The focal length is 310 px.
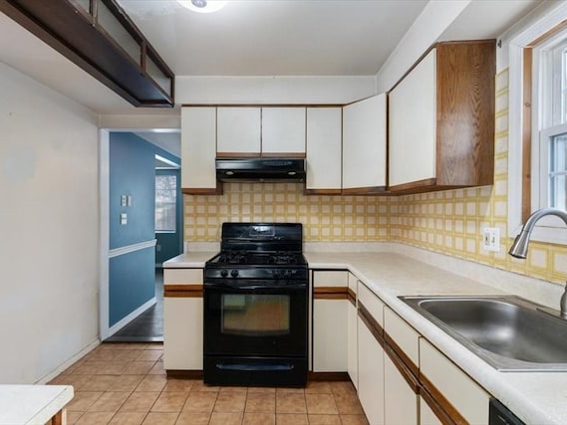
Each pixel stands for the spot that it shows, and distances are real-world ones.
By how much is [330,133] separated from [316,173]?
0.35 metres

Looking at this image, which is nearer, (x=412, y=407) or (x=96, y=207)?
(x=412, y=407)

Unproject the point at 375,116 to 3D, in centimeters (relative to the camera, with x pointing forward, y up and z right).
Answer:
(226, 70, 67)

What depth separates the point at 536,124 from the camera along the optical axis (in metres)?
1.40

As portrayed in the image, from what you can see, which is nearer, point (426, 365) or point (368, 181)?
point (426, 365)

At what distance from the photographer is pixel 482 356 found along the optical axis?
2.73ft

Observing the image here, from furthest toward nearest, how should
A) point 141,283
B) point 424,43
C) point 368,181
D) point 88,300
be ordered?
1. point 141,283
2. point 88,300
3. point 368,181
4. point 424,43

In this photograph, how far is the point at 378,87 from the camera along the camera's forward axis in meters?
2.63

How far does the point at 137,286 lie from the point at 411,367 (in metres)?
3.50

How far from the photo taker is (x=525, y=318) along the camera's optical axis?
1.23 m

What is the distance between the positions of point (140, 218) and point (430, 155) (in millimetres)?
3475

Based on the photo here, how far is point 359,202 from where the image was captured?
2862 mm

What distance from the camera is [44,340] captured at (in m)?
2.30

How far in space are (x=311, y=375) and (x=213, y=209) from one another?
5.28ft

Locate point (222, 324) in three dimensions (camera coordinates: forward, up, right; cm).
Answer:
(224, -82, -44)

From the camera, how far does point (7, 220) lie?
6.57 ft

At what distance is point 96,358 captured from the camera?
8.85 ft

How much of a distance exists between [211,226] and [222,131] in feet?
2.87

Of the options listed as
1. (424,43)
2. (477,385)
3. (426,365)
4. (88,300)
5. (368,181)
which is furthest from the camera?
(88,300)

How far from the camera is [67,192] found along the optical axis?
8.43 ft

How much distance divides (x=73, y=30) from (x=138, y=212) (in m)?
2.65

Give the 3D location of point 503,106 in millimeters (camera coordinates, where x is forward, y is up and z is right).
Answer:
(1532, 519, 1081)

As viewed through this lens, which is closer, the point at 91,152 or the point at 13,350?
the point at 13,350
